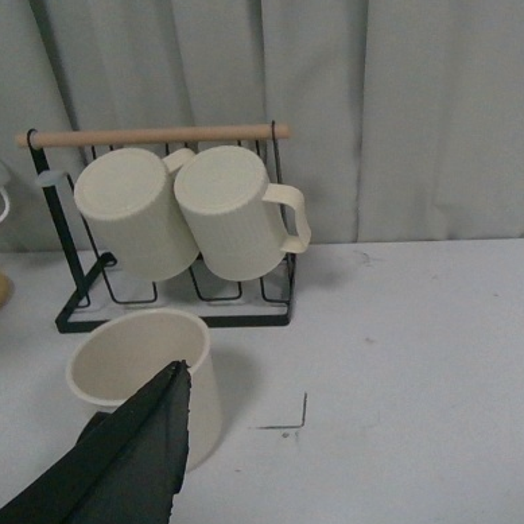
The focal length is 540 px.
[INFO] left-right and up-down from the tool axis to the cup located at (139, 364): left 16.6 cm, then down 21.9 cm
[INFO] the cup located at (139, 364) offset from the jaw tips along pointing direction: 23.5 cm
